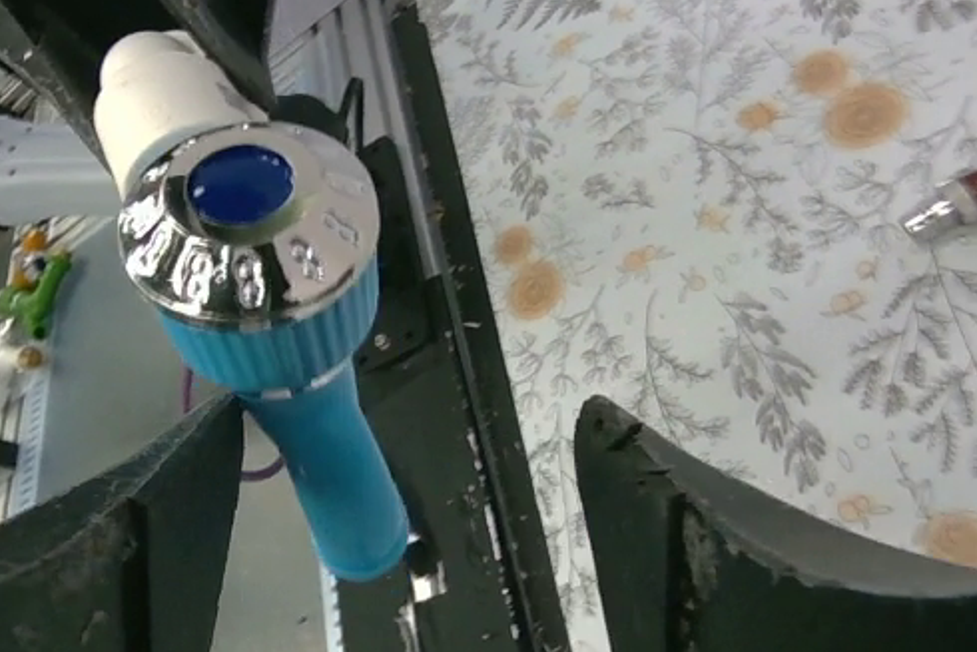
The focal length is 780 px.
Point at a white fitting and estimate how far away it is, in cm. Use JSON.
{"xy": [164, 94], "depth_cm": 18.3}
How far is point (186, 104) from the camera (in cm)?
18.1
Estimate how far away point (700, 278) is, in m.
0.426
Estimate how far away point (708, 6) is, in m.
0.496
